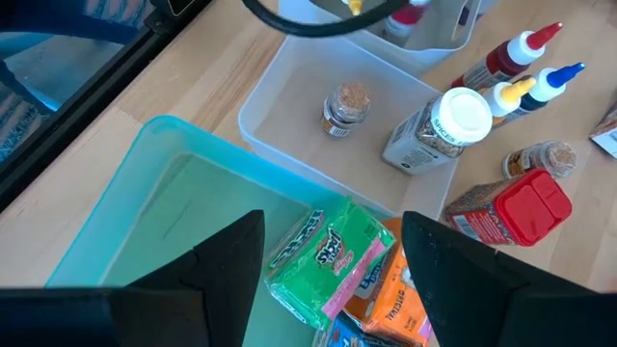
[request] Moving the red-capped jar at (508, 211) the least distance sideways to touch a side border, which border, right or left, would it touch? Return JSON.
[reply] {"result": "right"}
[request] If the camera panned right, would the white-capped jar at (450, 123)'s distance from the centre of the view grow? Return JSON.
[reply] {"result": "no"}
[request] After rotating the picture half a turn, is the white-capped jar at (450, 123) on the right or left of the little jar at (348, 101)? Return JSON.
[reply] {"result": "left"}
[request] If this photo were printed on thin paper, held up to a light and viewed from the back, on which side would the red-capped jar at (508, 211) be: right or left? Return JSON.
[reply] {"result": "left"}
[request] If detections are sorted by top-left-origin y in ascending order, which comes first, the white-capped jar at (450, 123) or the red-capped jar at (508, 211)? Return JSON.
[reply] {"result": "the white-capped jar"}
